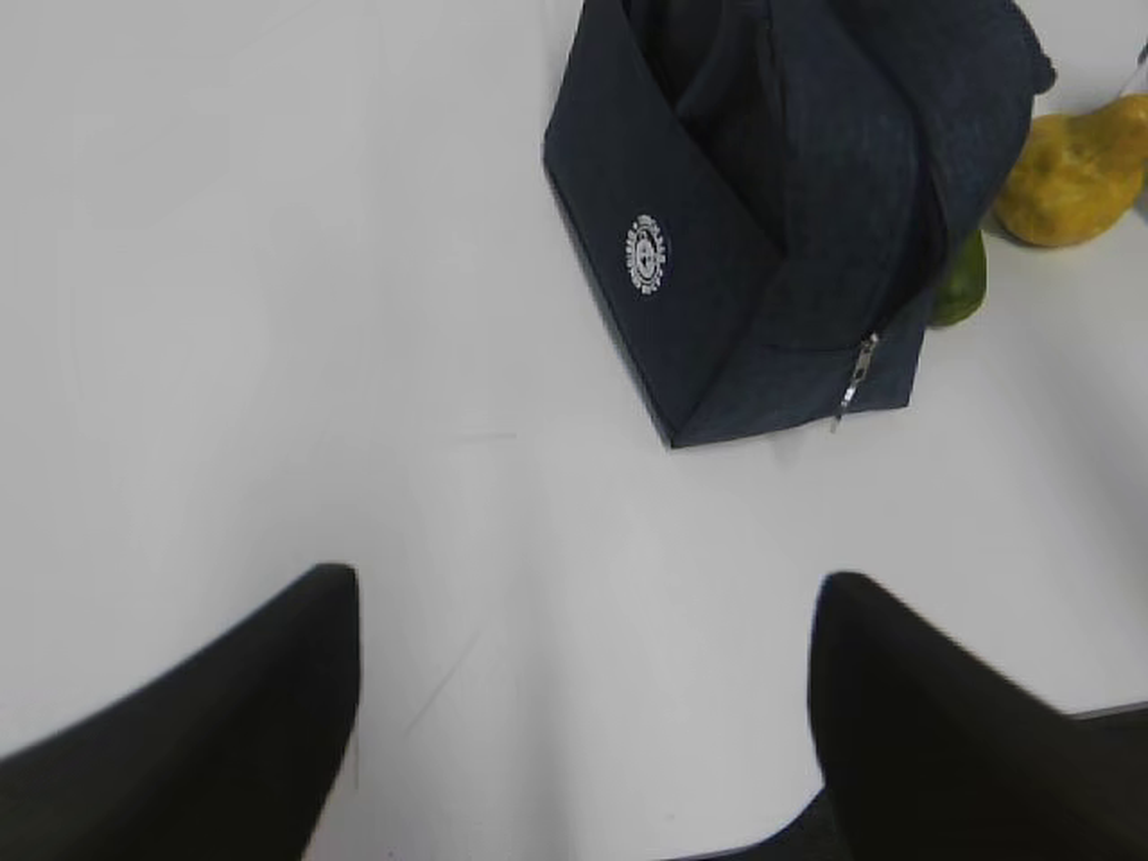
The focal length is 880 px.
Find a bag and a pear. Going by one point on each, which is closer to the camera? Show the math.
Bag: at (790, 200), depth ≈ 19.0 cm
Pear: at (1086, 171), depth ≈ 28.3 cm
Compare the depths: 19.0 < 28.3
Closer: bag
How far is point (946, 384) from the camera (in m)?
0.276
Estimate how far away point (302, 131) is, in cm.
32.9
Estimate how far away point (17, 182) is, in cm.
30.9
